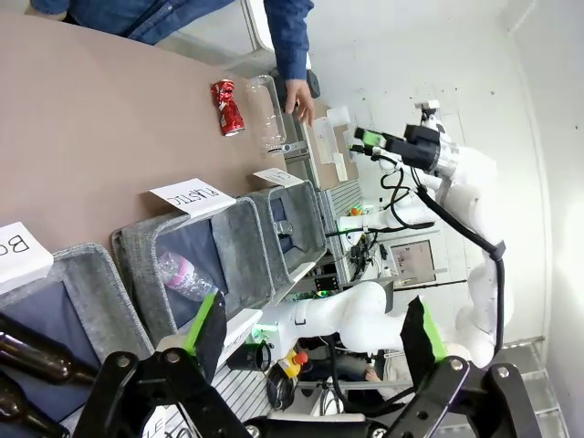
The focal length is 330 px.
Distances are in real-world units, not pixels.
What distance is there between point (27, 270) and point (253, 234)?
45.0 cm

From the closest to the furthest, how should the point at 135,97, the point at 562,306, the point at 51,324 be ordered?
the point at 51,324, the point at 135,97, the point at 562,306

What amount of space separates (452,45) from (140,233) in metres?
3.020

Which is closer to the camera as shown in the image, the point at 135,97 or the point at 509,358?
the point at 135,97

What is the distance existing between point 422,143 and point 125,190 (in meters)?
0.536

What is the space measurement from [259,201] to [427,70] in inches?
102.16

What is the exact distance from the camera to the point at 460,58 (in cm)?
237.4

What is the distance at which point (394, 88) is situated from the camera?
2.651m

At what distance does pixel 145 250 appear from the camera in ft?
1.303

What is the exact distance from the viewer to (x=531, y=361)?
282.0cm

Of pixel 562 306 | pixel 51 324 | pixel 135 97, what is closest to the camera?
pixel 51 324

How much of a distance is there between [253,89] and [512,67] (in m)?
2.651

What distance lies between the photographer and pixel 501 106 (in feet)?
7.763

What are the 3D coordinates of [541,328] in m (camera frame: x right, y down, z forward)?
(2.568, 0.982, 2.725)

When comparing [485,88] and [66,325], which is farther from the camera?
[485,88]

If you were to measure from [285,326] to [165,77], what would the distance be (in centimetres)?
69.7

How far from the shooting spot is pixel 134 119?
0.494 meters

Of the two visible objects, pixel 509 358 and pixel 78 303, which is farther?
pixel 509 358

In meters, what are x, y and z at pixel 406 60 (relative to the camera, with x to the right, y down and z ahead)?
(0.956, -1.555, 2.534)

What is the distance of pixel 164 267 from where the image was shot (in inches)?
19.27

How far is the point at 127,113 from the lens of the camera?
18.84 inches

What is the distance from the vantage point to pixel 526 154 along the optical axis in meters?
2.385

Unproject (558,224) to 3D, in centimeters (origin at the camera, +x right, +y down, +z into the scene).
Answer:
(227.5, -10.6, 225.1)
